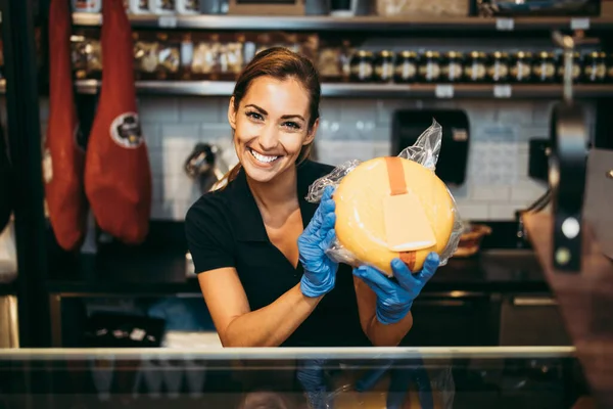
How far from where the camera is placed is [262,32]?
323cm

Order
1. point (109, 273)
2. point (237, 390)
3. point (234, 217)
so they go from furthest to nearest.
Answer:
point (109, 273)
point (234, 217)
point (237, 390)

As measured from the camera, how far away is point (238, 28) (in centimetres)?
315

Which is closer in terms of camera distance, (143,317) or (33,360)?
(33,360)

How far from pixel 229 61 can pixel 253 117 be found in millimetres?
1699

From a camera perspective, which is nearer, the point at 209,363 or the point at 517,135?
the point at 209,363

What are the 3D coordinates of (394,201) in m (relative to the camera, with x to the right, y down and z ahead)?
(0.16, 0.00, 1.19)

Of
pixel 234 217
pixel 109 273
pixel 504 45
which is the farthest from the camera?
pixel 504 45

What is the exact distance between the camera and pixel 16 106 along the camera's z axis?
2.87 meters

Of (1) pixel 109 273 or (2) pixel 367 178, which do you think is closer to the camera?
(2) pixel 367 178

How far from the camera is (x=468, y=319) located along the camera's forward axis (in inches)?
115

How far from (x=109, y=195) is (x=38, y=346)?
2.37 ft

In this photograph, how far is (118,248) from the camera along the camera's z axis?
339 centimetres

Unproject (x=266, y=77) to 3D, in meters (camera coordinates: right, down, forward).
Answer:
(-0.09, -0.29, 1.55)

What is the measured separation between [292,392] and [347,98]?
2.65m

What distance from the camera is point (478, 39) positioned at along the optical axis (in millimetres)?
3533

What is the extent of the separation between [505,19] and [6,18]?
2.19 m

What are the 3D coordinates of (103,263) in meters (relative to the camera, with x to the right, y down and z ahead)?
(-0.95, 0.28, 3.17)

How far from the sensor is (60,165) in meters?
2.96

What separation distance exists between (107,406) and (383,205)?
56 cm

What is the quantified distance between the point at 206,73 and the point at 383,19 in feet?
2.81

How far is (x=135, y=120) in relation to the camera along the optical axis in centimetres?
303

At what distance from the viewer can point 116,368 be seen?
112 cm
